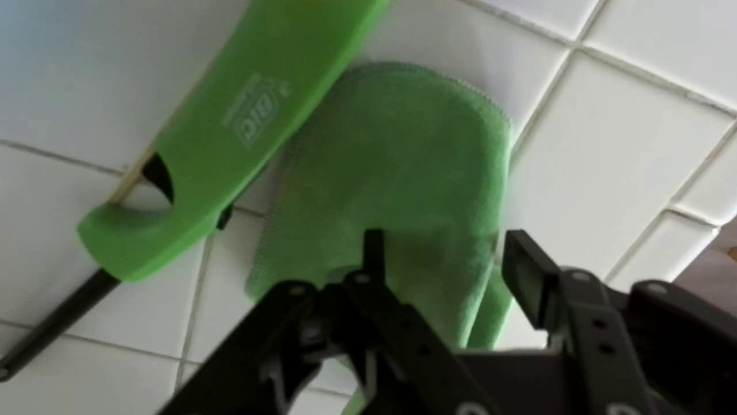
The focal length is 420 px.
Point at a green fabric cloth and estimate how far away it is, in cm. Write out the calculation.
Location: (398, 163)
Edge pixels: (286, 170), (498, 222)
Size in pixels = √((498 - 286)² + (222 - 170)²) = 218 px
Physical size ≈ 8.5 cm
Depth = focal length × physical size / size in pixels = 420 × 8.5 / 218 = 16.4 cm
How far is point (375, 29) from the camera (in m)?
0.151
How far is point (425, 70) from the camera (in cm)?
15.4
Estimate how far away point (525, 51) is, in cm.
15.5
